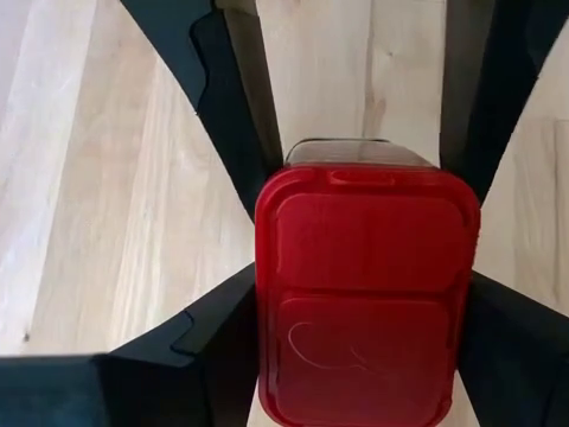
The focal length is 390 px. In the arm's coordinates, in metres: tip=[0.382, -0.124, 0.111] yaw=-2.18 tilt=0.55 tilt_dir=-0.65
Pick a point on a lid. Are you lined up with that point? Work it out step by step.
Lid: pixel (368, 227)
Spot straight below the gripper: (350, 284)
Gap right in the image ≈ 0.000 m
Gap up in the image ≈ 0.009 m
Image right, in the arm's axes = (cos(yaw), sin(yaw)) = (cos(-2.18), sin(-2.18)) = (-0.572, -0.820)
Image up, in the arm's axes = (-sin(yaw), cos(yaw)) = (0.820, -0.572)
Move = gap right × image right + gap up × image up = 0.000 × (-0.572, -0.820) + 0.009 × (0.820, -0.572) = (0.007, -0.005) m
Target = tip + move = (0.382, -0.124) + (0.007, -0.005) = (0.389, -0.129) m
Distance to move = √(0.007² + (-0.005)²) = 0.009 m
Lined up (within 0.02 m)? 0.009 < 0.02, so yes
